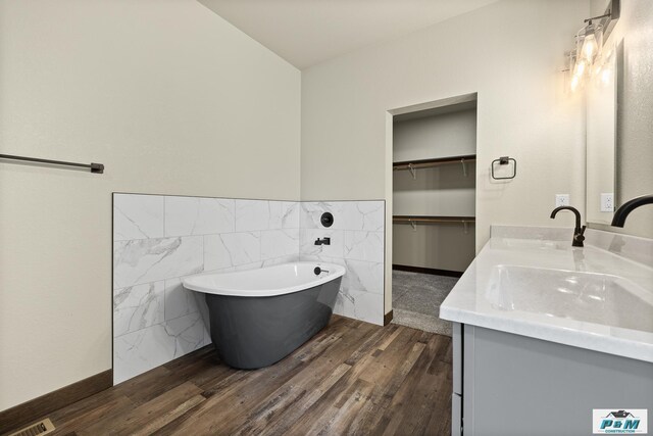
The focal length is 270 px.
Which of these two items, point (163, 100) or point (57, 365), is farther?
point (163, 100)

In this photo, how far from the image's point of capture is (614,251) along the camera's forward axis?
4.19ft

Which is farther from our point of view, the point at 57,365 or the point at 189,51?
the point at 189,51

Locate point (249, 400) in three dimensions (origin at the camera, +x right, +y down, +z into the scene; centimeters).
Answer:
(-42, 101, 149)

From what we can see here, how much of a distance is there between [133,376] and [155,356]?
145 mm

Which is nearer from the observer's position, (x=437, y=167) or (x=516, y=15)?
(x=516, y=15)

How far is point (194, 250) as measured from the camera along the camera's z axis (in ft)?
6.64

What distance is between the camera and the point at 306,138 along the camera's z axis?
2.97 meters

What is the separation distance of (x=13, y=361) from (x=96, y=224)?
2.40 feet

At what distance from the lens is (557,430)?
1.60ft

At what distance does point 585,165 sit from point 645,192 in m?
0.86

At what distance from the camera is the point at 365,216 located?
2572 mm

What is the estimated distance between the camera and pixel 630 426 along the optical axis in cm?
44

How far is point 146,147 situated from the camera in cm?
178

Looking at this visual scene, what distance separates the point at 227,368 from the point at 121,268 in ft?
3.05

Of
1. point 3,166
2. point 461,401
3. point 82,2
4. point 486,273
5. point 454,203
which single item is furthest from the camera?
point 454,203

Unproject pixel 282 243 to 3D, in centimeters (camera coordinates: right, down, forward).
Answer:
(-46, 26, 279)

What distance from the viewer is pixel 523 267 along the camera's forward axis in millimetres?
1039

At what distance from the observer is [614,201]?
1.33 m

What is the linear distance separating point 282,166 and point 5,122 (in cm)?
185

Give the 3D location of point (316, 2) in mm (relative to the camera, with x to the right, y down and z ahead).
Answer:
(-73, -1613, 2029)

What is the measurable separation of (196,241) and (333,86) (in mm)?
2017

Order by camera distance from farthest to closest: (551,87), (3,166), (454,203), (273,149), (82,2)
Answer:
(454,203) → (273,149) → (551,87) → (82,2) → (3,166)
